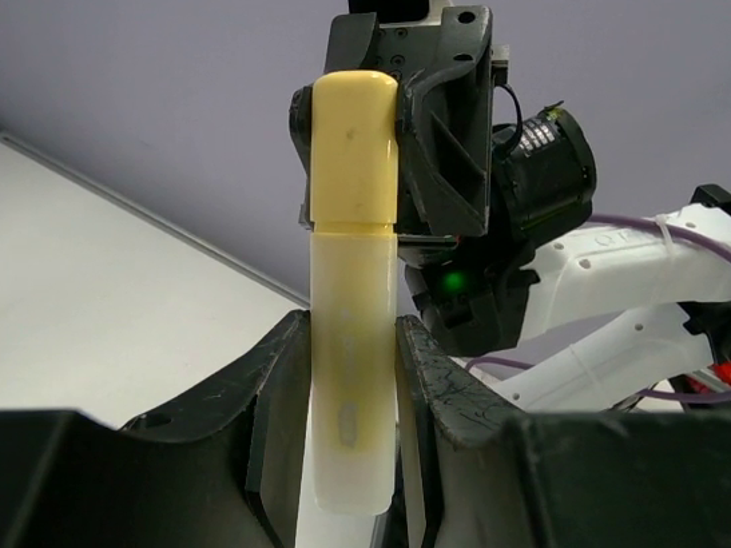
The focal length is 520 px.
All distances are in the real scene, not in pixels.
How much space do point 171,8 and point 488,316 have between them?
59.3 centimetres

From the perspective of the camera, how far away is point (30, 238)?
0.601m

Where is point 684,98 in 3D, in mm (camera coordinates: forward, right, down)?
(597, 374, -206)

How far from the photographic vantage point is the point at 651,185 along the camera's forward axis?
646mm

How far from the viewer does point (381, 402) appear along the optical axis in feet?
0.496

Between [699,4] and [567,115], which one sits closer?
[567,115]

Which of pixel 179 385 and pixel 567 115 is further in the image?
pixel 179 385

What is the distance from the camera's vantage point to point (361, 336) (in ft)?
0.476

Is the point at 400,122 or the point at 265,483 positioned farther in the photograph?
the point at 400,122

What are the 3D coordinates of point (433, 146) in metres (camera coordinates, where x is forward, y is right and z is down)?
(0.181, 0.024, -0.044)

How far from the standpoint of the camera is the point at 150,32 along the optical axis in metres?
0.677

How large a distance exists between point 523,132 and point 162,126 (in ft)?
1.947

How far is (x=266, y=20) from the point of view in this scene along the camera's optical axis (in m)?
0.644

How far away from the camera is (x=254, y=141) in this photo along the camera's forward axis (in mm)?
716

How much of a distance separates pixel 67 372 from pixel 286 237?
14.01 inches

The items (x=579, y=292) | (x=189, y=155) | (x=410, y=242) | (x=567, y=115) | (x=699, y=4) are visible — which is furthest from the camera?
(x=189, y=155)

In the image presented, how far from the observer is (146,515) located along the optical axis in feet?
0.170

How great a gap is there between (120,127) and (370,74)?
0.717 m

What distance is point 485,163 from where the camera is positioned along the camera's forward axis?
0.206m

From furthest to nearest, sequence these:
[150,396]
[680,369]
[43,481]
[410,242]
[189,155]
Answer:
[189,155] → [150,396] → [680,369] → [410,242] → [43,481]

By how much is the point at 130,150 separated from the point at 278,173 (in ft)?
0.736

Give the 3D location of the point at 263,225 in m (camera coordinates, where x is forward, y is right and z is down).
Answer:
(0.769, -0.149, -0.072)

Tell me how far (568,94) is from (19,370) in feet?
2.126
